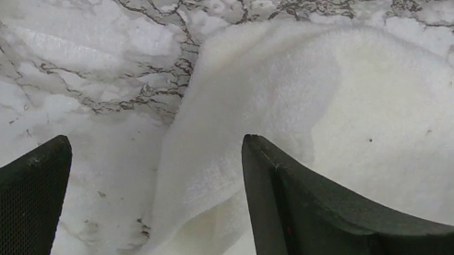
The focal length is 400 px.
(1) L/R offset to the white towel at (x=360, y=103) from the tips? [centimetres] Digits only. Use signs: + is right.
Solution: 14.0
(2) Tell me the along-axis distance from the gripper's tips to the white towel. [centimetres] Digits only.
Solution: 9.4
